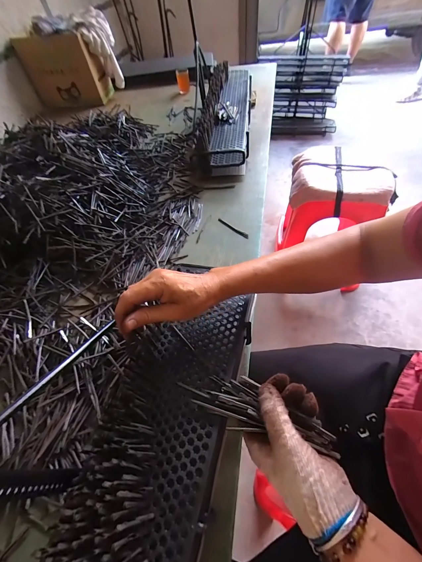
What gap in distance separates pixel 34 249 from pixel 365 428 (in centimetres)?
71.9

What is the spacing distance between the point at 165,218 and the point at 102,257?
0.174 m

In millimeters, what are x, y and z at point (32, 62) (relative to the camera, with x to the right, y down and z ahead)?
(-759, -929, 1062)

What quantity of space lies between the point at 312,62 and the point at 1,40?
78.73 inches

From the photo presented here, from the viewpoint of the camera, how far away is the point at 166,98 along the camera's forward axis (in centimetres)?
112.4

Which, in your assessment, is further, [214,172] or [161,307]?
[214,172]

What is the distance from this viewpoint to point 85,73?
110.0 cm

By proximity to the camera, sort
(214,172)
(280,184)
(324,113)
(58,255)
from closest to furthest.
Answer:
(58,255)
(214,172)
(280,184)
(324,113)

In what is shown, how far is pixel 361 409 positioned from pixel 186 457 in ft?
0.873

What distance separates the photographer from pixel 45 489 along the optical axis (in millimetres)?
240

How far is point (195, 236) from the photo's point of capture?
593mm

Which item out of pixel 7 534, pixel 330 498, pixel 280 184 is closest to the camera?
pixel 330 498

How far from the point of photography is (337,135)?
2058 millimetres

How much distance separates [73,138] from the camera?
660mm

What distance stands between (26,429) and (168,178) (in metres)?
0.666

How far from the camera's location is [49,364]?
43.0 cm

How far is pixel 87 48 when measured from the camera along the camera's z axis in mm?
1033

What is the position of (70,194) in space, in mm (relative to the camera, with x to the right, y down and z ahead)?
(-330, -203, 588)

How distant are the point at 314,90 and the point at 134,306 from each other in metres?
2.514

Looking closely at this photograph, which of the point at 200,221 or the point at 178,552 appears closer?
the point at 178,552

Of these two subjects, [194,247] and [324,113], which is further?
[324,113]

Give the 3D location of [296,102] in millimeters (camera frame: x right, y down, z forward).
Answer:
(733, -1533, 2142)

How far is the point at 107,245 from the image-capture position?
57.9 centimetres
